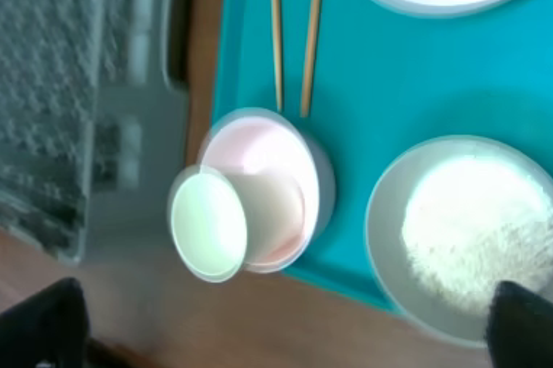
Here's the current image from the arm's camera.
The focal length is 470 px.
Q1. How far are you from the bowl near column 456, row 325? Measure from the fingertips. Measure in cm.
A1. 23.6 cm.

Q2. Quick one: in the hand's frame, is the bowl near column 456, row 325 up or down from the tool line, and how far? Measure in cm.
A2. Down 15.7 cm.

